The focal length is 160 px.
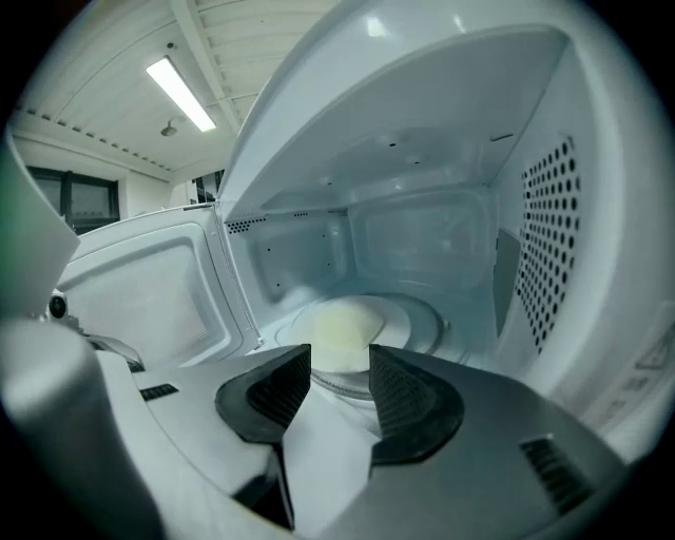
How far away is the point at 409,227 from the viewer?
0.892 ft

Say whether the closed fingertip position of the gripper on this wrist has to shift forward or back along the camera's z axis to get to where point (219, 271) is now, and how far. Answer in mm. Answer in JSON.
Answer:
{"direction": "forward", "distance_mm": 76}

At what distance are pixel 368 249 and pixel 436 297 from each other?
0.554ft

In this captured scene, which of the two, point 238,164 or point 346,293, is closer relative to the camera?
point 238,164

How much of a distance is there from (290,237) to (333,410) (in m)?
0.246

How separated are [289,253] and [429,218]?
0.247 meters

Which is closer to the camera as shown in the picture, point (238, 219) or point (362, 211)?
point (238, 219)

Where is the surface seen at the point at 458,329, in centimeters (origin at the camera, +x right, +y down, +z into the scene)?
(14.0, 7.3, 15.6)

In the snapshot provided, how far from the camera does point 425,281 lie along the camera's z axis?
10.90 inches

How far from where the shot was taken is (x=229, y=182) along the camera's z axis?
11.1 centimetres

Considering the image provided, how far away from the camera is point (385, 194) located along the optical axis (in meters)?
0.253

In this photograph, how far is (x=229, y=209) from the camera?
5.45 inches

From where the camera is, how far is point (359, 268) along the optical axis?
0.361 meters

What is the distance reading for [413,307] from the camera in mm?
217

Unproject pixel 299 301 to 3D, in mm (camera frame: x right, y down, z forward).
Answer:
(-74, 59, 274)

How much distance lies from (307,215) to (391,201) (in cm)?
15.9

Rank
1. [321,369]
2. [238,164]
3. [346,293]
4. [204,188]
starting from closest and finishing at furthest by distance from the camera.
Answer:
1. [238,164]
2. [321,369]
3. [346,293]
4. [204,188]

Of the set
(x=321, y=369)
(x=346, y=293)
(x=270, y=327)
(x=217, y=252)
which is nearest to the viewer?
(x=321, y=369)

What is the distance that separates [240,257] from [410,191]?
278mm

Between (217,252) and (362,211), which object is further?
(362,211)

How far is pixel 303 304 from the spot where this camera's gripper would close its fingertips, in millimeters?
181

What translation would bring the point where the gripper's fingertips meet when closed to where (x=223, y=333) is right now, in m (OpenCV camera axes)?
(-0.161, 0.041, 0.080)

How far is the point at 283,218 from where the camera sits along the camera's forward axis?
0.239 metres

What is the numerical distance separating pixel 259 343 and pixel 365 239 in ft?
0.929

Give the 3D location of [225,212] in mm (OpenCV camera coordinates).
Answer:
(-134, -65, 154)

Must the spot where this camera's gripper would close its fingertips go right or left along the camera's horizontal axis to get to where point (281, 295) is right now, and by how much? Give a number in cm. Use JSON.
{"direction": "left", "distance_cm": 9.3}

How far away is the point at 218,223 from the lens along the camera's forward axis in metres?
0.175
